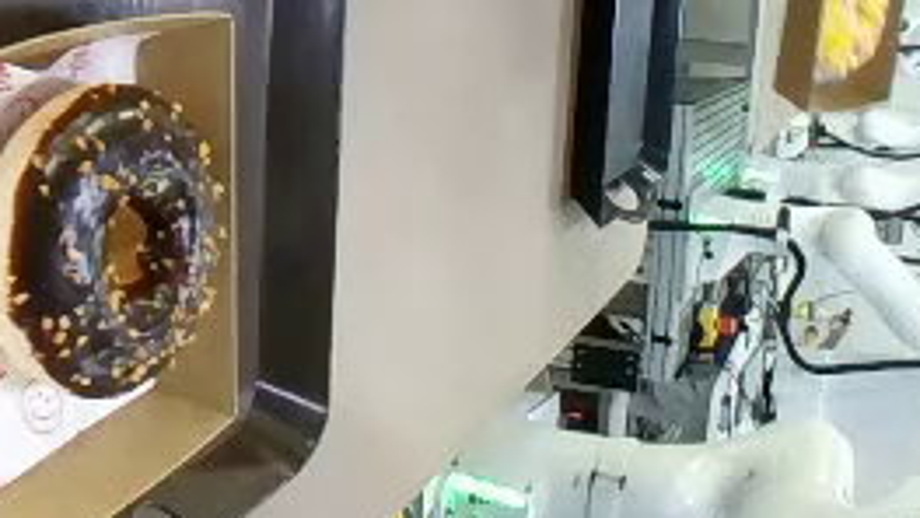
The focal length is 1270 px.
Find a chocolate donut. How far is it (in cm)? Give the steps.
Position in the image: (89, 306)
Edge pixels: (71, 390), (128, 84)
Size in the image = √((128 - 71)² + (390 - 84)²) = 311 px
Physical size ≈ 8.9 cm
Distance from the camera = focal length × physical size / size in the image = 1270 × 8.9 / 311 = 36.3 cm
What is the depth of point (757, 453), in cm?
117.3
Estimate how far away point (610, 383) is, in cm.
296.8
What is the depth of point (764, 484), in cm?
113.5
